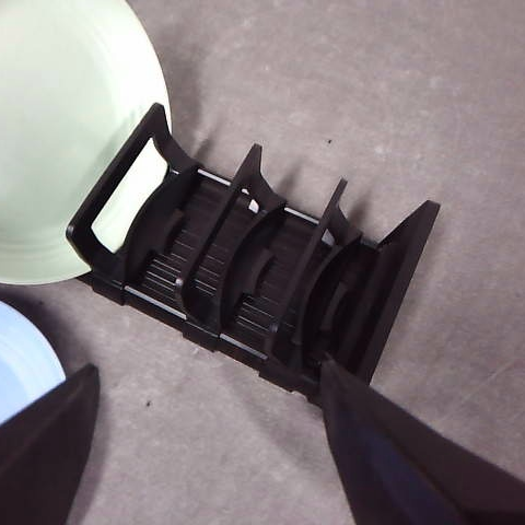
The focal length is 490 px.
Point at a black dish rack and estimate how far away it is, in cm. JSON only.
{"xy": [270, 284], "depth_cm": 33.3}
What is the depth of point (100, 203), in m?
0.289
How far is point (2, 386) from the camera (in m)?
0.312
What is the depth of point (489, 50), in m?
0.422
